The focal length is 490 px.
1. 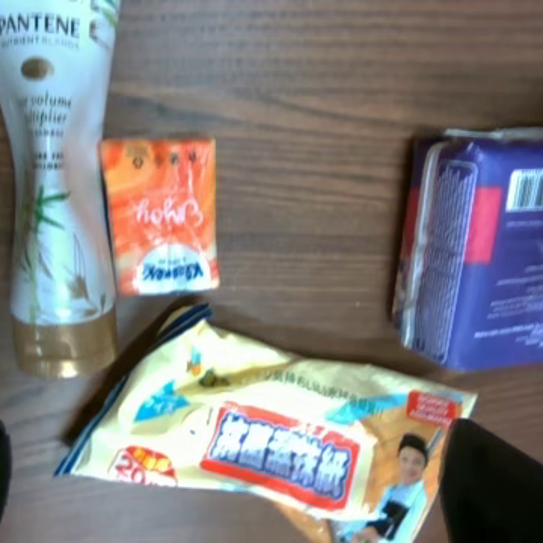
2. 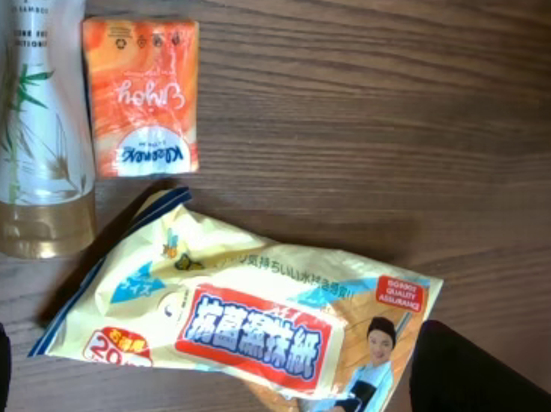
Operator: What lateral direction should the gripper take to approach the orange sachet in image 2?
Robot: Left
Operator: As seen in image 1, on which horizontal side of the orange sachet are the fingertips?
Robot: Right
